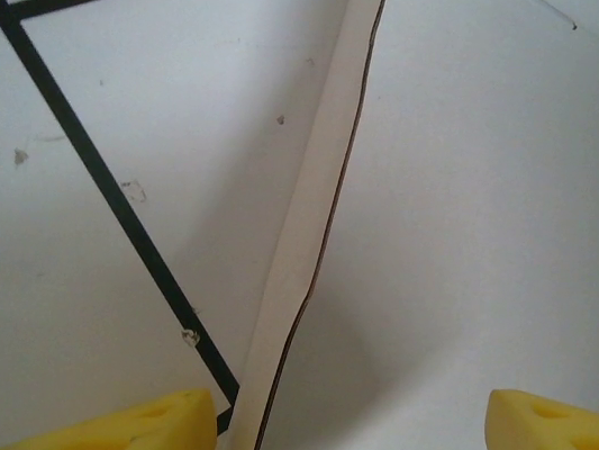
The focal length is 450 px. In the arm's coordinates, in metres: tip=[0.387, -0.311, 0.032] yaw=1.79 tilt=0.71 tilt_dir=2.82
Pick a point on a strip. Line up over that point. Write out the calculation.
Strip: pixel (16, 35)
Going straight down, the gripper lands at: (315, 393)
Offset right in the image ≈ -0.069 m
Offset up in the image ≈ 0.079 m
Image right, in the arm's axes = (cos(yaw), sin(yaw)) = (cos(1.79), sin(1.79)) = (-0.217, 0.976)
Image up, in the arm's axes = (-sin(yaw), cos(yaw)) = (-0.976, -0.217)
Move = offset right × image right + offset up × image up = -0.069 × (-0.217, 0.976) + 0.079 × (-0.976, -0.217) = (-0.062, -0.084) m
New position = tip + move = (0.387, -0.311) + (-0.062, -0.084) = (0.325, -0.395) m
Length of the move = √((-0.062)² + (-0.084)²) = 0.104 m
Already lined up (within 0.02 m)? 0.104 ≥ 0.02, so no
